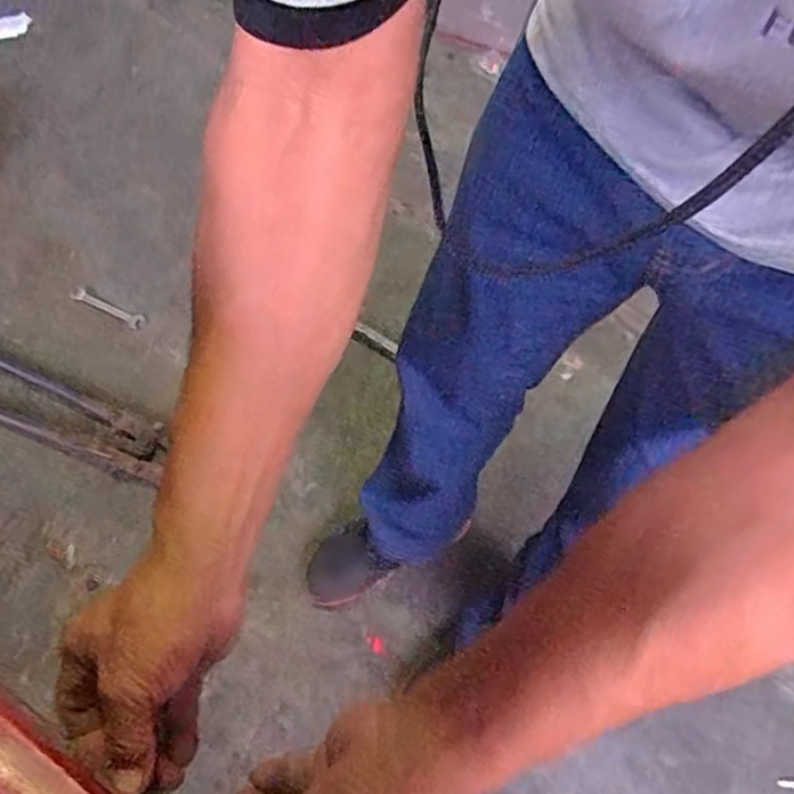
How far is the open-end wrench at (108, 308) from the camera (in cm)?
128.0
